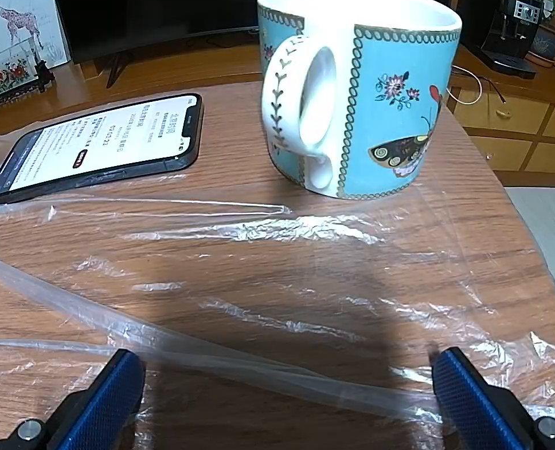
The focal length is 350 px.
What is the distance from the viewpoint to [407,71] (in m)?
0.107

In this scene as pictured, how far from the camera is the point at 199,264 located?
0.135 m

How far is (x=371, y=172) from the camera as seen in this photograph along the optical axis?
142 millimetres

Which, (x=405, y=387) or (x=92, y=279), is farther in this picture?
(x=92, y=279)

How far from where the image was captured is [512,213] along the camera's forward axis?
0.484ft

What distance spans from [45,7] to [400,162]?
1581 mm

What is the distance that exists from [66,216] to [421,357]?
0.561 feet

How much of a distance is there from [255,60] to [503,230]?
94.2 cm

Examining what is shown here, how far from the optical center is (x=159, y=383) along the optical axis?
104mm

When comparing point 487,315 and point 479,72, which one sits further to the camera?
point 479,72

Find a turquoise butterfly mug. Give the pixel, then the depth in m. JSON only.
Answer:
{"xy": [355, 85], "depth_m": 0.110}

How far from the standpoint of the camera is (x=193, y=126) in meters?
0.184

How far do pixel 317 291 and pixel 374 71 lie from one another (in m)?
0.080

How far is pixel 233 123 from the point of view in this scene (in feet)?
0.643

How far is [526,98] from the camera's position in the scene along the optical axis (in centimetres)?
95.4

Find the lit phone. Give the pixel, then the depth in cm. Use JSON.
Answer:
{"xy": [97, 148], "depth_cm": 17.9}

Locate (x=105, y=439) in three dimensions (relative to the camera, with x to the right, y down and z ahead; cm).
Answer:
(-4.7, 5.6, 7.3)

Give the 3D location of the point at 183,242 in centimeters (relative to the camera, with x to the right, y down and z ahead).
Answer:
(-3.9, 0.7, 14.2)
